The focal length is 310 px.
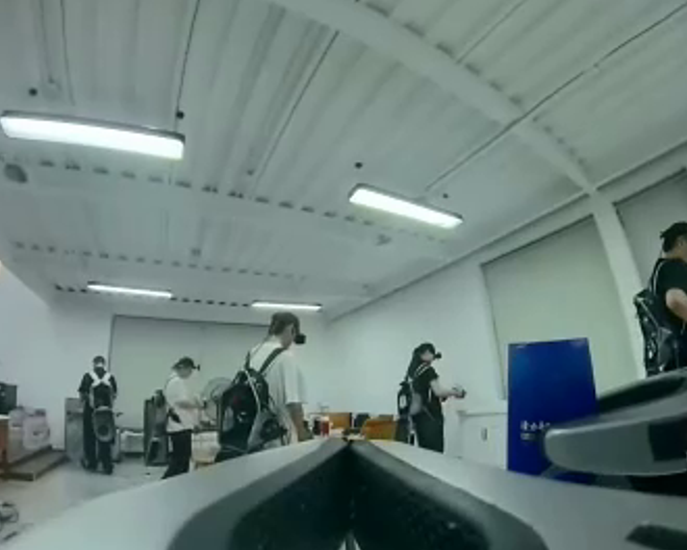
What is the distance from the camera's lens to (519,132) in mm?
2072

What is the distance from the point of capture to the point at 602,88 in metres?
1.803

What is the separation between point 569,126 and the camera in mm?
2219

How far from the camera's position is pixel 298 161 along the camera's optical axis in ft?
8.448

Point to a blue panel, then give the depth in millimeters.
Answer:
(552, 403), 157 millimeters

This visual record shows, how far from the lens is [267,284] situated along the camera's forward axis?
504.3 centimetres

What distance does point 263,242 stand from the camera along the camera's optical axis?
12.981 feet

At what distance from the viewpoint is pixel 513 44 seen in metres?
1.591

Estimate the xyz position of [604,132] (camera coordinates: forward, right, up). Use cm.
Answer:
(222.5, 235.2, 131.8)

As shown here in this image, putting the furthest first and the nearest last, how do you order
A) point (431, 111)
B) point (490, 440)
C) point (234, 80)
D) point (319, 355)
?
point (319, 355) → point (490, 440) → point (431, 111) → point (234, 80)

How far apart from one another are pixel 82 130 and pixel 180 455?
11.973ft

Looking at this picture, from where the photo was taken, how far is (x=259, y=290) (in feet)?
16.419

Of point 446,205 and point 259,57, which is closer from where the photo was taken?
point 259,57

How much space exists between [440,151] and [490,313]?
7.975ft

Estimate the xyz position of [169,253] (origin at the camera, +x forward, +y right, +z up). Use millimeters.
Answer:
(3956, -2345, 307)

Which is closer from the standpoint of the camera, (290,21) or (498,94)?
(290,21)

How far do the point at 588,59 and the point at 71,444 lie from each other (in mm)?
8007

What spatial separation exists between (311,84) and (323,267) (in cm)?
323.0
